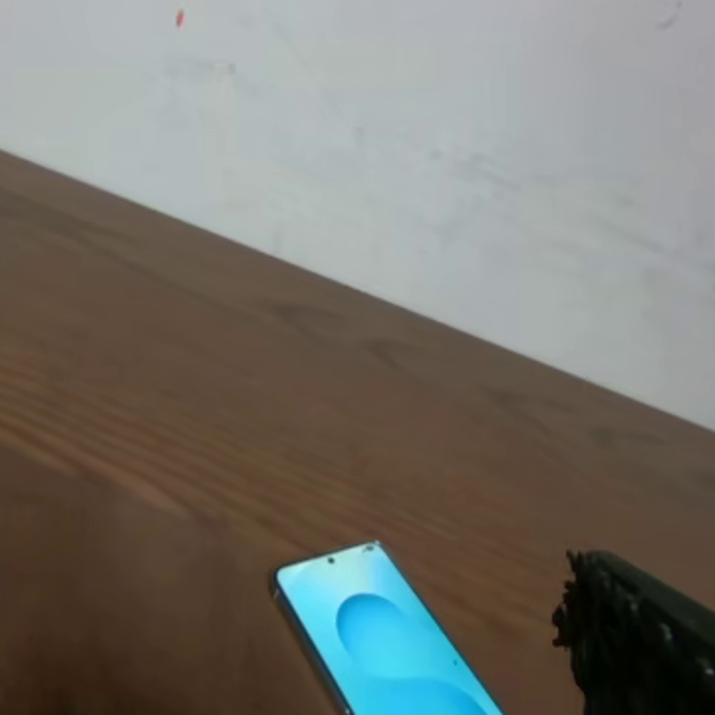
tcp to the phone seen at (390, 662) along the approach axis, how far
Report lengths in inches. ~4.7in
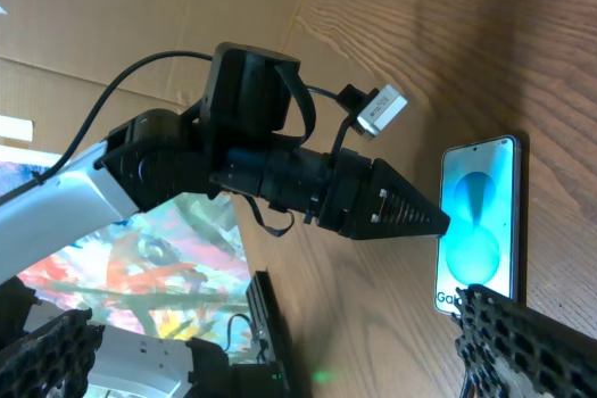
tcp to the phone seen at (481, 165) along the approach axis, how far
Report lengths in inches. ~8.3in
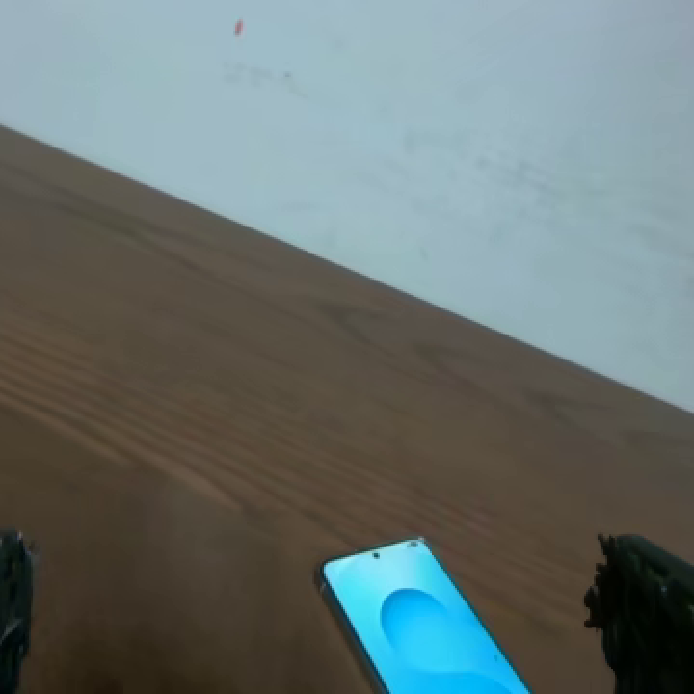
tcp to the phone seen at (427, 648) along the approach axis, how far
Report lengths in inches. ~4.7in
